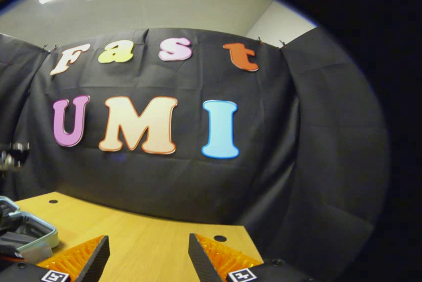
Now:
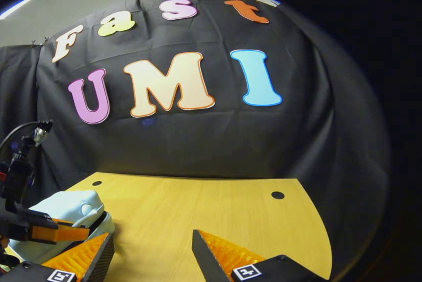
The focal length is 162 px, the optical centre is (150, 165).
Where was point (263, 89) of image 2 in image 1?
[223, 142]
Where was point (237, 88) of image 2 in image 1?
[199, 139]
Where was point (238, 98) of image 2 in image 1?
[197, 148]
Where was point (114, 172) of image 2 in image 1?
[71, 195]
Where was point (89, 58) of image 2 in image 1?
[81, 81]
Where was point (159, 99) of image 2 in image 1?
[127, 138]
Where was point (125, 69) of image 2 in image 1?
[107, 101]
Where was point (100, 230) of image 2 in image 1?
[42, 241]
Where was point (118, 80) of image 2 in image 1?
[97, 111]
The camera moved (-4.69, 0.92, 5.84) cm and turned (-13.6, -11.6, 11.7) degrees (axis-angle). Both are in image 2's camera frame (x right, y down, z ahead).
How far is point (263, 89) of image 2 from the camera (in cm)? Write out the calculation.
Match in image 1: (223, 142)
Lens distortion: too large to triangulate
Estimated depth ≈ 46.9 cm
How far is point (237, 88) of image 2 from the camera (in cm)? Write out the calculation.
Match in image 1: (199, 139)
Lens distortion: too large to triangulate
Estimated depth ≈ 51.4 cm
